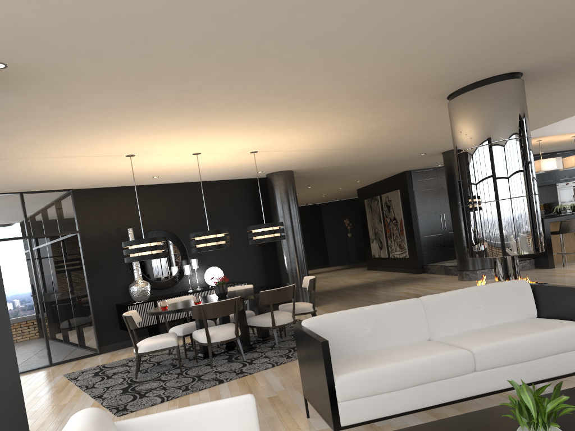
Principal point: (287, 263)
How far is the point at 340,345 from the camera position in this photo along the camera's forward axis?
145 inches

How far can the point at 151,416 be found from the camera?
2.11 meters

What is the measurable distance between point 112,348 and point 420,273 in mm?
8093

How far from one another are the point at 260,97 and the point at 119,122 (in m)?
1.36

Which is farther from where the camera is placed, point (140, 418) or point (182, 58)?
point (182, 58)

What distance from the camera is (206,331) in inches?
233

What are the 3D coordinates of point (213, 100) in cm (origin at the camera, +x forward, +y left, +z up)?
(443, 66, 146)

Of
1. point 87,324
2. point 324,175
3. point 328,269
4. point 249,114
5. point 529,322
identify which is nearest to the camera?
point 529,322

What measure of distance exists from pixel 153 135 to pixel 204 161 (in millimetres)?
2030

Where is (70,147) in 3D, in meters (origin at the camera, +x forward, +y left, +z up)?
(5.36, 2.35, 1.24)

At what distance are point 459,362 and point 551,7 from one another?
2550mm

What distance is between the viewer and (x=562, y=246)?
33.7ft

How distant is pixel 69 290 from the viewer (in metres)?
7.94

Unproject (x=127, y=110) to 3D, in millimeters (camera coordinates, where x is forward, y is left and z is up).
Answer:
(4364, 1406, 1340)

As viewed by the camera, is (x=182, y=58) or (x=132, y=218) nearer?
(x=182, y=58)

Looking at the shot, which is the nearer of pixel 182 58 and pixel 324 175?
pixel 182 58

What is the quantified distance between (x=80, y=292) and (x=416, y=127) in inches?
230

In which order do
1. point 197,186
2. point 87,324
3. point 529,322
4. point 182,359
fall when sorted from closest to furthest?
1. point 529,322
2. point 182,359
3. point 87,324
4. point 197,186

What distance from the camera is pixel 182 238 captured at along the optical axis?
29.7 feet

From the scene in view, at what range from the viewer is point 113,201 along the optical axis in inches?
331

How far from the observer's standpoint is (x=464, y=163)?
5435 mm

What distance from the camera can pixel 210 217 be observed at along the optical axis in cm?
939

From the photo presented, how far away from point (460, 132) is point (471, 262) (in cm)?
536
